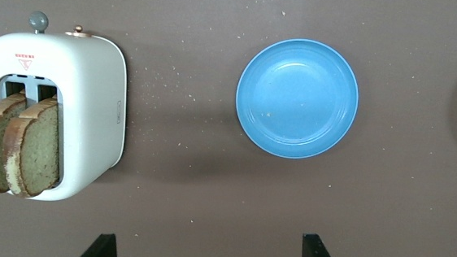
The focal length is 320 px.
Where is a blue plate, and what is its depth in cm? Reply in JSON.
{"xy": [297, 91], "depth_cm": 53.0}
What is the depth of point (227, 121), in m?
0.556
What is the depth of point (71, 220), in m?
0.613
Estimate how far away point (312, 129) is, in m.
0.541
